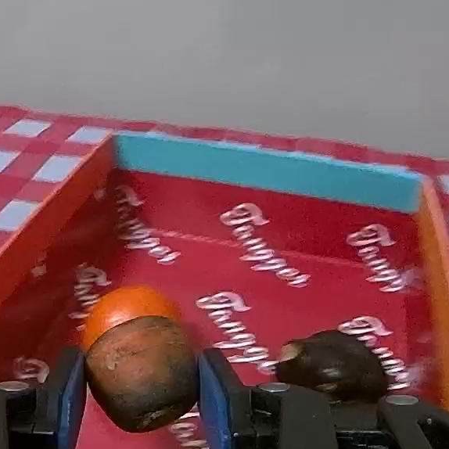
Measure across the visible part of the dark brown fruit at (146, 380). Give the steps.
True size ≈ 2.6 cm
Edges: (118, 324), (167, 423)
Size in pixels = √((167 − 118)² + (423 − 324)²) = 110 px
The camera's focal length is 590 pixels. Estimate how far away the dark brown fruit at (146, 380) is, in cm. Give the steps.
Distance = focal length × true size / size in pixels = 590 × 2.6 / 110 = 13.9 cm
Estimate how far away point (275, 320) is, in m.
0.268
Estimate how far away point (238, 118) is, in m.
0.508
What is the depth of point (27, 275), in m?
0.239
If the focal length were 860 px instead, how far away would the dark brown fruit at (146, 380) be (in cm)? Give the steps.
Distance = focal length × true size / size in pixels = 860 × 2.6 / 110 = 20.3 cm
